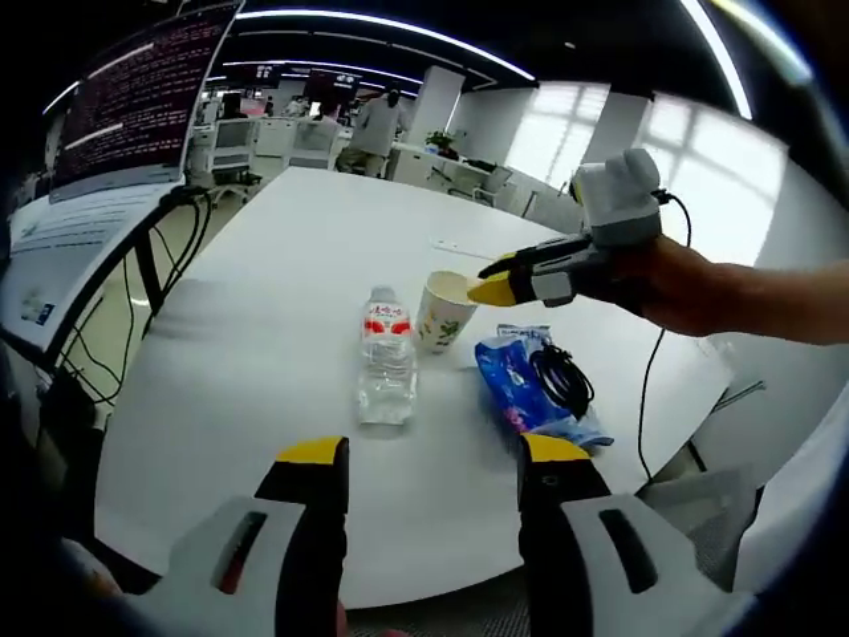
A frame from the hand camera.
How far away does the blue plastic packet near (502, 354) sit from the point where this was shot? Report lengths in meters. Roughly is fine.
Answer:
0.33 meters
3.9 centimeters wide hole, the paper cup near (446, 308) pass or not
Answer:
No
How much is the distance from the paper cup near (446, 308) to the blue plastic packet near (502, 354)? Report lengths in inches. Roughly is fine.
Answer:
4 inches
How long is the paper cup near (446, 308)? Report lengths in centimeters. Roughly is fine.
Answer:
10 centimeters
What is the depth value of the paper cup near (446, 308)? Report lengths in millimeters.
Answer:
295 millimeters
